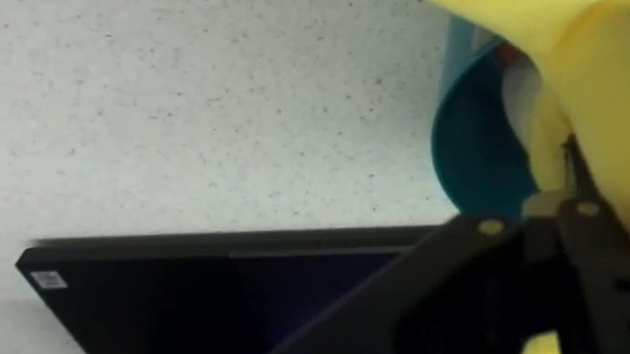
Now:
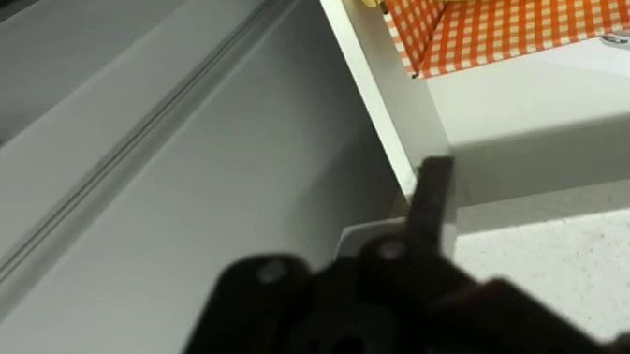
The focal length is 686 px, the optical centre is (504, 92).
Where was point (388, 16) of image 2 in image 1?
out of view
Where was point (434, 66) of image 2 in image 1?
out of view
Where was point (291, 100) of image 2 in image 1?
out of view
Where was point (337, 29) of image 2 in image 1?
out of view
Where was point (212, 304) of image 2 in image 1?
on the gripper
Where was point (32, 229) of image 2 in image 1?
out of view
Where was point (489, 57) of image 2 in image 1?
out of view
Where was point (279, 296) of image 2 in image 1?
on the gripper
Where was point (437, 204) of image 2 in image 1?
on the gripper
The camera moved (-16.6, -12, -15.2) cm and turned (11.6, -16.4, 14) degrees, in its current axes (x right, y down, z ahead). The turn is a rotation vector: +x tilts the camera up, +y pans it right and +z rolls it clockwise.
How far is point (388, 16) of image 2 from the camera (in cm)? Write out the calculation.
In image 1: out of view, so can't triangulate
Estimated depth ≈ 42.3 cm
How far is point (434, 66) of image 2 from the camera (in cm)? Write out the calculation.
In image 1: out of view, so can't triangulate
Estimated depth ≈ 43.5 cm
